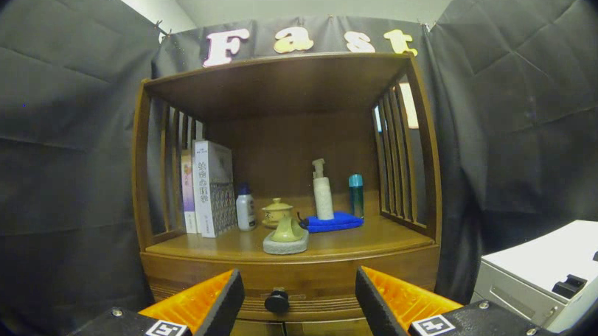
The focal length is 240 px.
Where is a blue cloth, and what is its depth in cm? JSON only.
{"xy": [345, 221], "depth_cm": 54.0}
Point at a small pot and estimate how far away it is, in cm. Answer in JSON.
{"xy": [276, 210], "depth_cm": 58.2}
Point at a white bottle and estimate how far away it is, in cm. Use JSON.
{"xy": [322, 186], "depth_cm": 62.3}
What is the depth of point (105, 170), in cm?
78.2
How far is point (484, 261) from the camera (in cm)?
41.5
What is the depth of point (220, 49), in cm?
142.5
